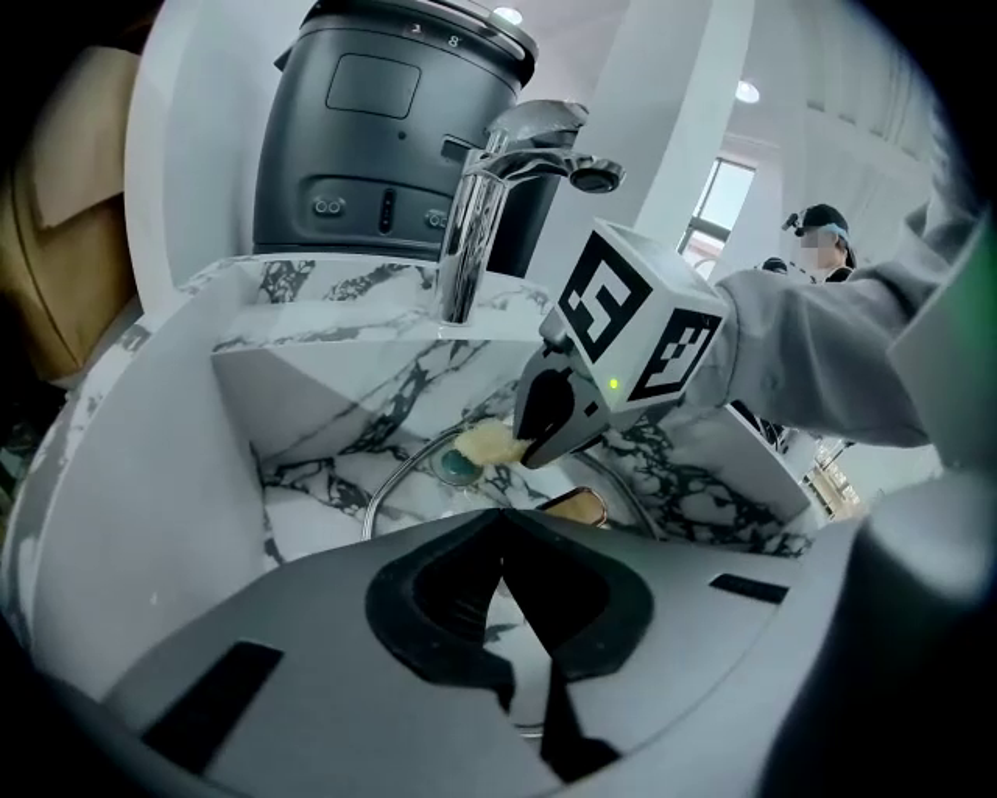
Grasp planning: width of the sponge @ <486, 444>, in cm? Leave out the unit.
5.9
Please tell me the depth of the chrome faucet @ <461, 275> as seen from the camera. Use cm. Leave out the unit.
19.5
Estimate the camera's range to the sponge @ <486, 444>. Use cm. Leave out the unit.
22.8
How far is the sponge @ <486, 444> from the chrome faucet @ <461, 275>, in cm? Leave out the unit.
16.2
